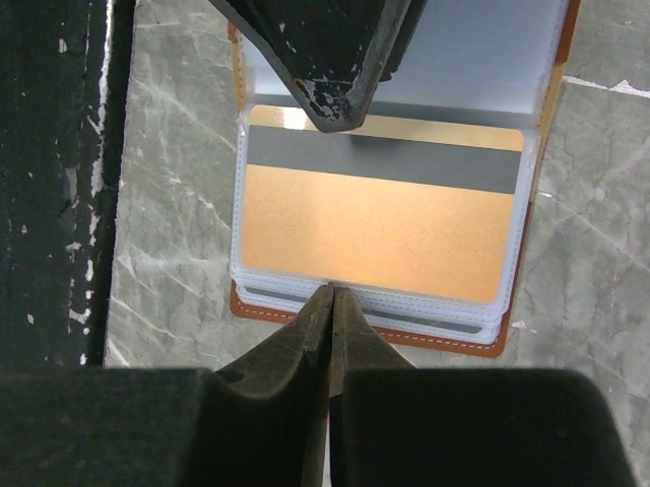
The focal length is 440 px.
what is distance between the spot at pixel <219, 240> and the spot at pixel <139, 37>
[A] 114 millimetres [B] 81 millimetres
B
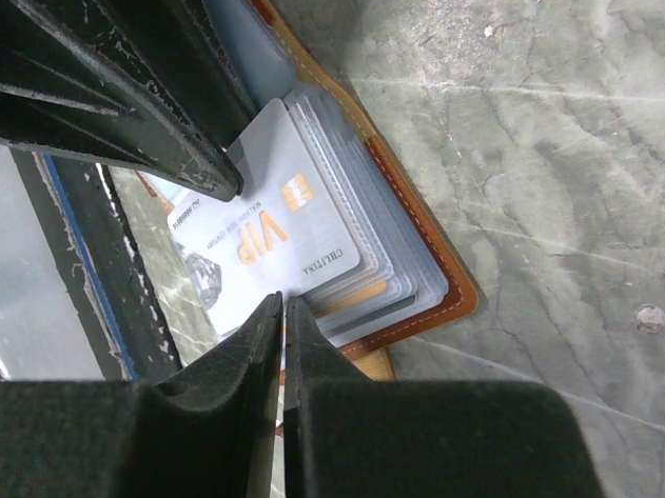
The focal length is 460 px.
what is distance between the spot at pixel <156, 204> and the spot at pixel <180, 313>
[A] 130 millimetres [B] 60 millimetres [C] 603 millimetres [D] 280 millimetres
B
